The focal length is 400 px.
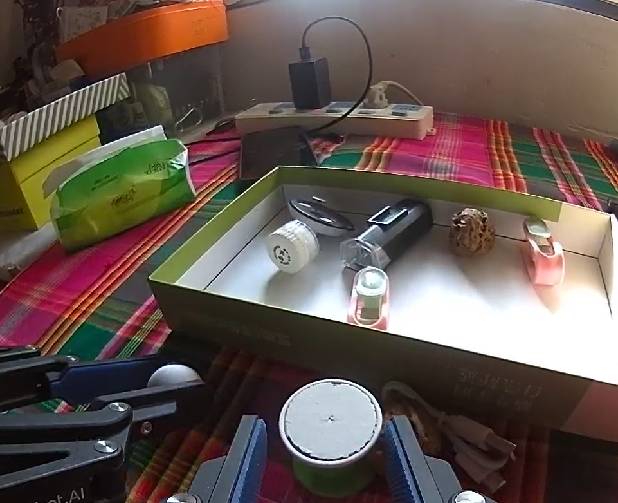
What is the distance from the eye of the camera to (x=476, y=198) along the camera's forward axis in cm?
24.2

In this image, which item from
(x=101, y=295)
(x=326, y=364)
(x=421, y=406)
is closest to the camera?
(x=421, y=406)

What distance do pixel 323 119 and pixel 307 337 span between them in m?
0.367

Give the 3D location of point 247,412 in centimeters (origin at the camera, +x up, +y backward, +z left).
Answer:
(-6.9, -16.0, 2.7)

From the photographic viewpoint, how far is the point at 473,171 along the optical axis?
34.4 cm

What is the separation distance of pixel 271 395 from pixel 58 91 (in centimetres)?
61.6

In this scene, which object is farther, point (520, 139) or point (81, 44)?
point (81, 44)

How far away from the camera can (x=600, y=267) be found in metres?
0.209

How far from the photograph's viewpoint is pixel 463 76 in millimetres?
515

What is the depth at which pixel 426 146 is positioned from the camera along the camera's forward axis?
409mm

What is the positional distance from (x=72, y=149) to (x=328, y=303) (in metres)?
0.409

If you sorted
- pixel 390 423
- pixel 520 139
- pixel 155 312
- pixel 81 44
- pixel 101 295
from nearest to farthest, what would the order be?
pixel 390 423 → pixel 155 312 → pixel 101 295 → pixel 520 139 → pixel 81 44

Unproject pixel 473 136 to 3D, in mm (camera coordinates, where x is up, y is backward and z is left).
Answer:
(148, -444, -197)

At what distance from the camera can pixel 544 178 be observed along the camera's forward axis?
33.5cm

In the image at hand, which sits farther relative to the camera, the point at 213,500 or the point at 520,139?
the point at 520,139

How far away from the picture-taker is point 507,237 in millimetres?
243

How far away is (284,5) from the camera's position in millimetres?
560

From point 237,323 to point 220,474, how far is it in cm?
9.6

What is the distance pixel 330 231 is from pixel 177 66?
46.0 cm

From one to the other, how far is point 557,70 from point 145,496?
0.640 metres

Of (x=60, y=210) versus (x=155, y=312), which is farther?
(x=60, y=210)

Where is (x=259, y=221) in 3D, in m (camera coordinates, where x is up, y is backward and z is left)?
(0.022, -0.280, 0.035)

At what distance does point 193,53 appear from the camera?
558mm
